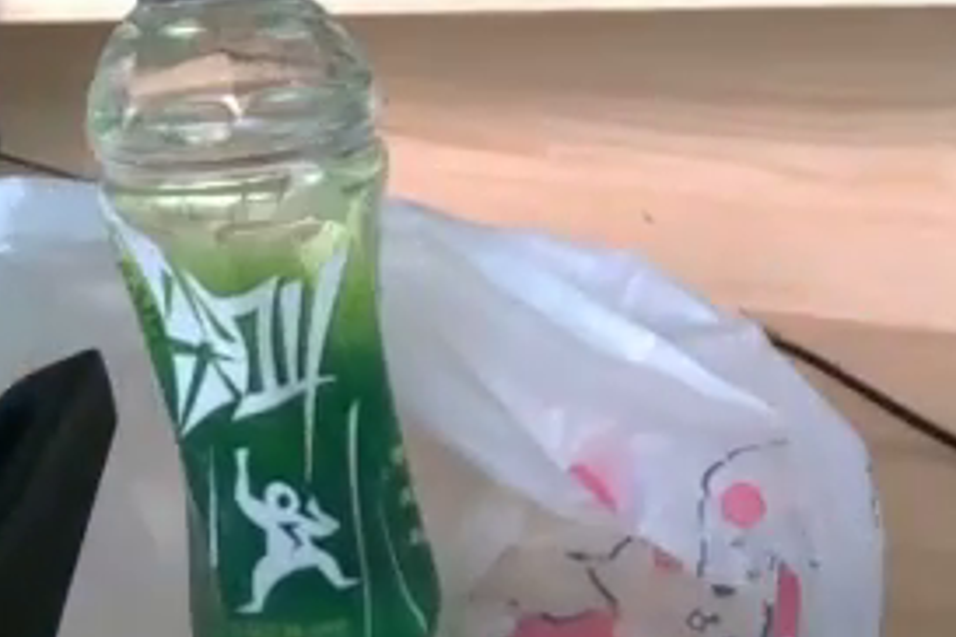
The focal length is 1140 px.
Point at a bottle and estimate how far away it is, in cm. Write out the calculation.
Pixel: (232, 103)
Edge pixels: (132, 292), (376, 242)
Apparent size = sqrt((376 - 132)**2 + (292 - 242)**2) = 249 px
Actual size ~ 4.6 cm
Distance = focal length * actual size / apparent size = 1140 * 4.6 / 249 = 21.1 cm
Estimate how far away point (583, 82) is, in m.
0.59
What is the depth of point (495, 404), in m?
0.32
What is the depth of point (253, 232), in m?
0.20
